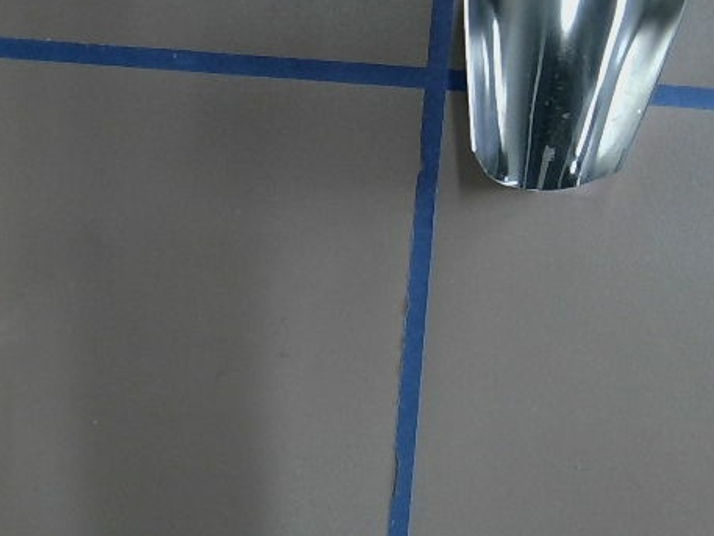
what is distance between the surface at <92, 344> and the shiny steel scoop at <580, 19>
It's about 26.8 cm.
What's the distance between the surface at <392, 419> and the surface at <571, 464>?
Roughly 8.7 cm.
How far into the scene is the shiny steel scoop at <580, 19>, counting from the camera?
About 31.5 cm from the camera.
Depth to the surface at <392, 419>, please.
The surface at <392, 419> sits about 35.1 cm away.
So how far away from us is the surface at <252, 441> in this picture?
The camera is 34.9 cm from the surface at <252, 441>.
